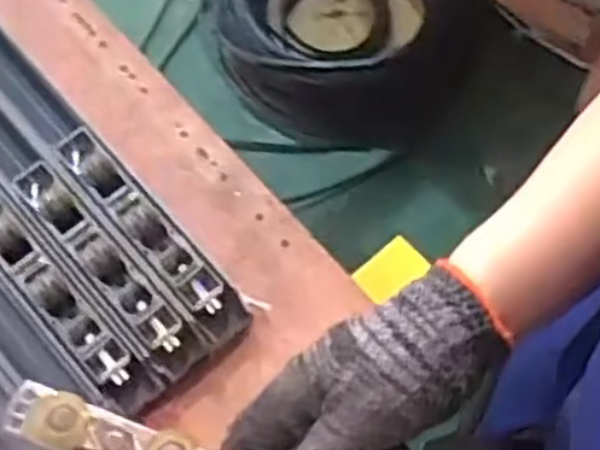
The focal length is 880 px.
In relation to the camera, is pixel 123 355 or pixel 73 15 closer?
pixel 123 355

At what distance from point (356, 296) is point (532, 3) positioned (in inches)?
42.75

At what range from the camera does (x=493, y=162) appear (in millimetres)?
1457

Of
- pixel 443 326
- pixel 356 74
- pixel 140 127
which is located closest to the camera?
pixel 443 326

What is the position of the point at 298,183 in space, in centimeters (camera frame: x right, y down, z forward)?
(-0.1, -6.7, 144.9)

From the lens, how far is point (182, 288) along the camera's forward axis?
454mm

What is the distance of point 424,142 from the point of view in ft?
4.774

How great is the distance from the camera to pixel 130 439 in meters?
0.365

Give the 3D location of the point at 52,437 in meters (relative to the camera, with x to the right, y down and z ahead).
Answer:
(-0.095, 0.082, 0.350)

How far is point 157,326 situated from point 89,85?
6.38 inches

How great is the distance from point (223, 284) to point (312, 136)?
3.456ft

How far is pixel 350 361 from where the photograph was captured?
1.183 ft

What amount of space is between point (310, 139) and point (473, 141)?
0.902 feet

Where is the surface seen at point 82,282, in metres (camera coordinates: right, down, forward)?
(-0.108, 0.029, 0.453)

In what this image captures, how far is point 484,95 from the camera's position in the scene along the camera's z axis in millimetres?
1468

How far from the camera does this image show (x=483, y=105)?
1.472m

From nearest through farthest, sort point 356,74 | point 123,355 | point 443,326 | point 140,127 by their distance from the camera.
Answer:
point 443,326 < point 123,355 < point 140,127 < point 356,74

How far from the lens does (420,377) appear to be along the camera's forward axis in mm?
354

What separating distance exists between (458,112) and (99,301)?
3.616 feet

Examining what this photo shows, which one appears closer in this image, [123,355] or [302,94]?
[123,355]

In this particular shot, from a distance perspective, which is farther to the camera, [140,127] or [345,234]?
[345,234]

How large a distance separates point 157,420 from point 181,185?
131 mm

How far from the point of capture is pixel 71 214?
0.464m
